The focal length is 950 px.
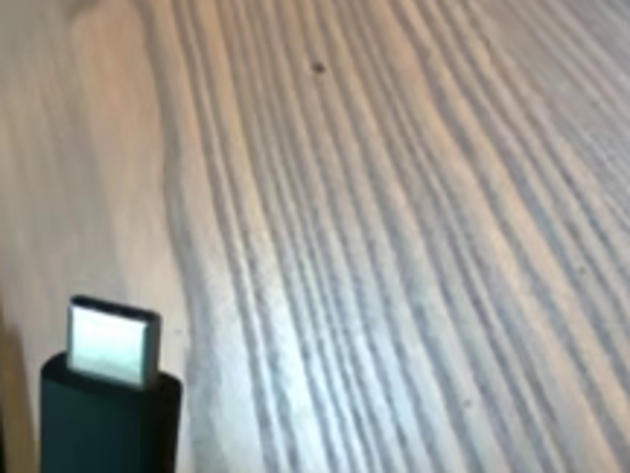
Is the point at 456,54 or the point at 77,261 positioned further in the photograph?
the point at 77,261

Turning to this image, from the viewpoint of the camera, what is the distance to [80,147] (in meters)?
0.395

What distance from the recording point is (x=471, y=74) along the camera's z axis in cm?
27.4

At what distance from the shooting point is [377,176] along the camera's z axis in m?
0.283

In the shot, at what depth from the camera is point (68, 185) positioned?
39.0cm

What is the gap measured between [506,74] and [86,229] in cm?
17.9

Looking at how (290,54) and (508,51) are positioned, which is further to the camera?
(290,54)

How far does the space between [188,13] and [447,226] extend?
162 millimetres

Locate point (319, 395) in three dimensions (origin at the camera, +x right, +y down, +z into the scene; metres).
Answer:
(0.000, 0.045, 0.269)

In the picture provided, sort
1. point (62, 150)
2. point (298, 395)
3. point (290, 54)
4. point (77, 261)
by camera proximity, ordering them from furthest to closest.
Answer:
point (62, 150), point (77, 261), point (290, 54), point (298, 395)

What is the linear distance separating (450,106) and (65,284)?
173 millimetres

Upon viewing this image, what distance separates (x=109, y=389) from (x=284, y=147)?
23.4 centimetres

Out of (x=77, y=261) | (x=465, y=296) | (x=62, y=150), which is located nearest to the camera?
(x=465, y=296)

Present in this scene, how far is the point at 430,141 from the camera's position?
10.81 inches

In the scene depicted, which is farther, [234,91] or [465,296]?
[234,91]

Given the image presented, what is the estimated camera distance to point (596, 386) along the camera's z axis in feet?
0.730

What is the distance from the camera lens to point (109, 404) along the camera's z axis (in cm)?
8.1

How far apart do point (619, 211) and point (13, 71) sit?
320 millimetres

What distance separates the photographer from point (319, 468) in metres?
0.261

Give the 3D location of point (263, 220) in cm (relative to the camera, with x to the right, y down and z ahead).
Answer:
(-1.7, -0.5, 30.6)

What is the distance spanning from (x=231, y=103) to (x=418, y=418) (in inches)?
5.49

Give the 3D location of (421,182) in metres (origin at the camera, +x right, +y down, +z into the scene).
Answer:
(0.027, -0.014, 0.272)

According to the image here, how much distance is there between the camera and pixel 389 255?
0.887 feet
